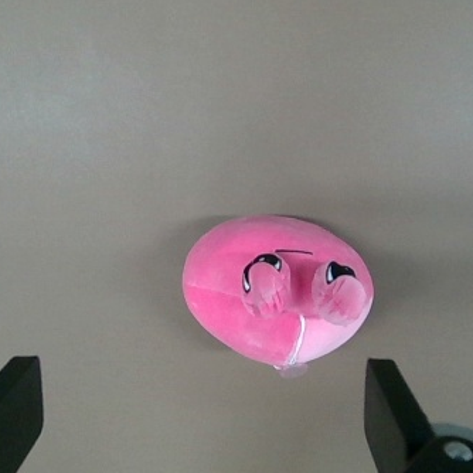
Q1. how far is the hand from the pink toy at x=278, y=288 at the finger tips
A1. Approximately 28.4 cm

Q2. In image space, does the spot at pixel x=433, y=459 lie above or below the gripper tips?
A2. Below

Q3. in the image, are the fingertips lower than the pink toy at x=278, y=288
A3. Yes

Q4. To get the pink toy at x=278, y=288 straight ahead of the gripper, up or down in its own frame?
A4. Down

